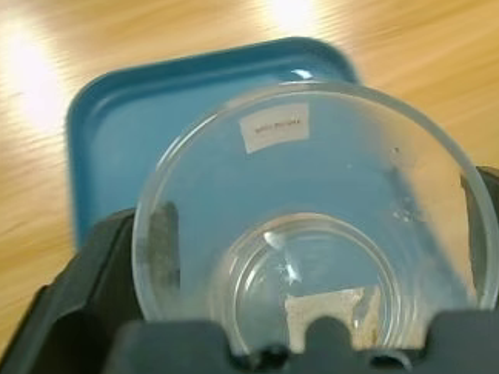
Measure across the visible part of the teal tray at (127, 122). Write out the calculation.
Real span ≈ 15.6 cm
Edges: (67, 173), (298, 37)
Span in the image = √((298 − 67)² + (173 − 37)²) = 268 px
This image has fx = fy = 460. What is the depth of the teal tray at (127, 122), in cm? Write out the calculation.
Distance from the camera = focal length × real span / span in the image = 460 × 15.6 / 268 = 26.8 cm
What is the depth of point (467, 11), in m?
0.315
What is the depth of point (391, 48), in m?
0.300
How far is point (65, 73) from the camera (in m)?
0.284
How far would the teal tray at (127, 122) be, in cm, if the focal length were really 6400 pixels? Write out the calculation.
Distance from the camera = focal length × real span / span in the image = 6400 × 15.6 / 268 = 372.5 cm
